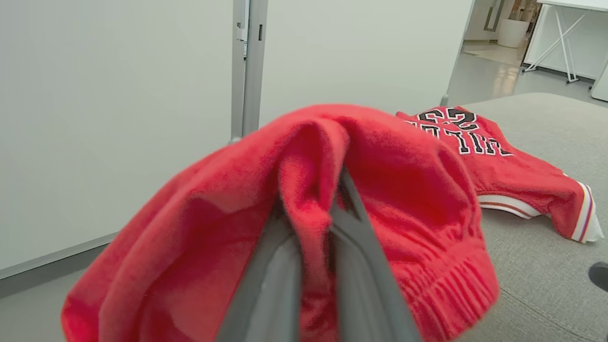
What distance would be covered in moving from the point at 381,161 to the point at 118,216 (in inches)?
30.26

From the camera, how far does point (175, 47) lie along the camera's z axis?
668mm

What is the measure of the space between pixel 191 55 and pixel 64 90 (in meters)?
0.230

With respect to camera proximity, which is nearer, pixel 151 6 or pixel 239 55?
pixel 151 6

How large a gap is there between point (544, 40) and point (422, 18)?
3.094m

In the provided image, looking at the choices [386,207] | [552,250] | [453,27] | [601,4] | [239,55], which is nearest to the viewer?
[386,207]

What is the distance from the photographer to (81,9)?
0.545 meters

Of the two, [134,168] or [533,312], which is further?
[134,168]

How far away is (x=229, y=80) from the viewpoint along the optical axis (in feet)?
2.546

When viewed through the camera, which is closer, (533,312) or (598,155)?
(533,312)

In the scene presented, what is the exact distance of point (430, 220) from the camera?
0.106 meters

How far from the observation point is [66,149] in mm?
622

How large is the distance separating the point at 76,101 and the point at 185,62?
206 mm

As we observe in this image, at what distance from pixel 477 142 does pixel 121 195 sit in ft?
2.162

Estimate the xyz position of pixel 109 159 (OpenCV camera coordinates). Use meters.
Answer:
(-0.369, -0.022, 0.679)

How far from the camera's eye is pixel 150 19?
2.028ft

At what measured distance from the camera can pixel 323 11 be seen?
0.858 meters

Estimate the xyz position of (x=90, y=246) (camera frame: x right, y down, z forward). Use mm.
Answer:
(-431, 153, 729)

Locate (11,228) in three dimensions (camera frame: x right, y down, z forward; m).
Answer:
(-0.508, 0.101, 0.617)

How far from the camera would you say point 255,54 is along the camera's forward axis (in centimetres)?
78.8

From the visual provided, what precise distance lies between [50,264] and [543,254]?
2.912 ft

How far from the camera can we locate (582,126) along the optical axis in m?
0.805

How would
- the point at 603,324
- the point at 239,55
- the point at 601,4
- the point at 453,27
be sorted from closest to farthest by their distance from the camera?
the point at 603,324
the point at 239,55
the point at 453,27
the point at 601,4
